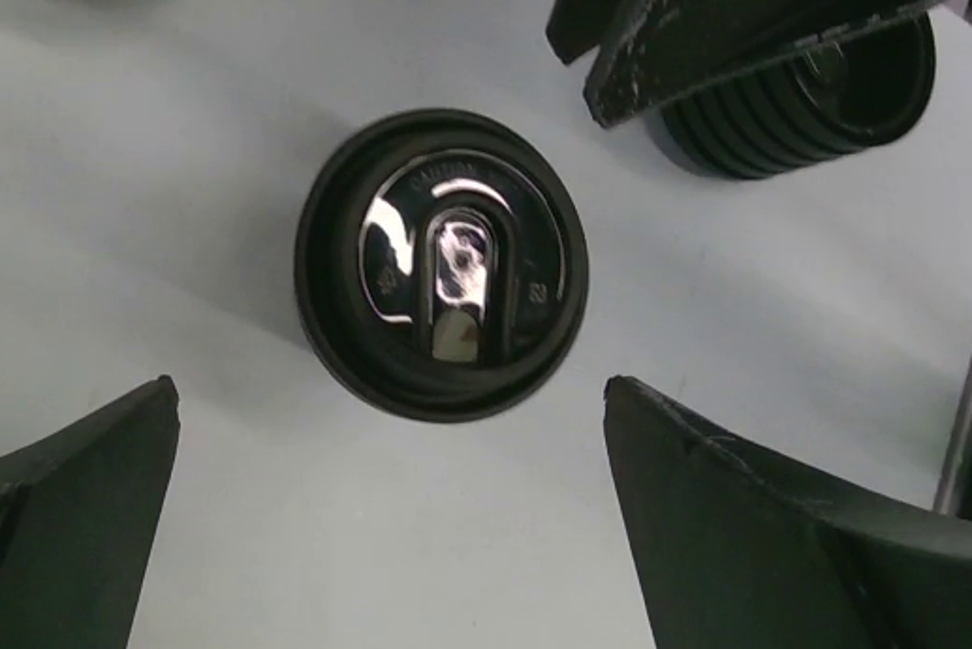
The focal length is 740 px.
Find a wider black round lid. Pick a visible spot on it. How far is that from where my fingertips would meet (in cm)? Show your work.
Where the fingertips would meet: pixel (386, 390), depth ≈ 14.9 cm
Wider black round lid: pixel (440, 273), depth ≈ 19.5 cm
Forward = object depth - fingertip depth = 19.5 - 14.9 = 4.6 cm
Right of the fingertips ≈ 1.4 cm
Down from the fingertips ≈ -2.5 cm
Straight-line distance = √(forward² + right² + down²) = √(4.6² + 1.4² + (-2.5)²) = 5.4 cm
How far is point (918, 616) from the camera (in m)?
0.059
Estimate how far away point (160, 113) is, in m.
0.284
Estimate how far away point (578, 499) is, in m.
0.318
